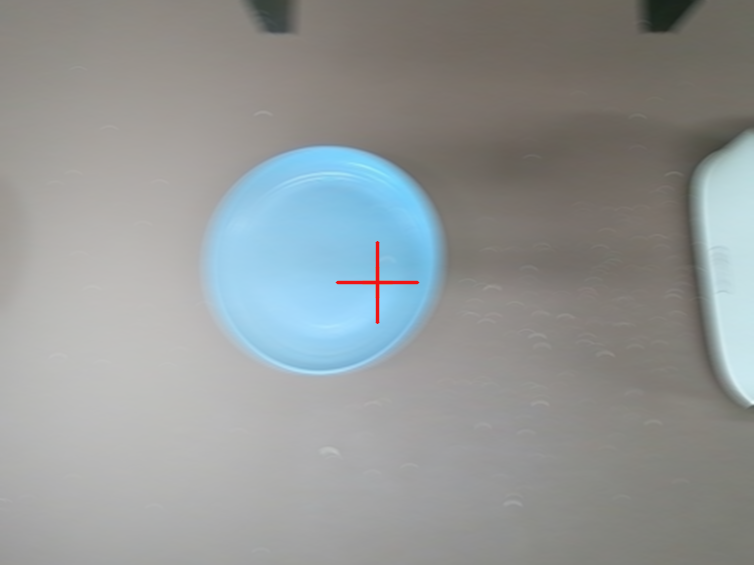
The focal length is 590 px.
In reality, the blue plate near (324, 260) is 20.0 centimetres wide.
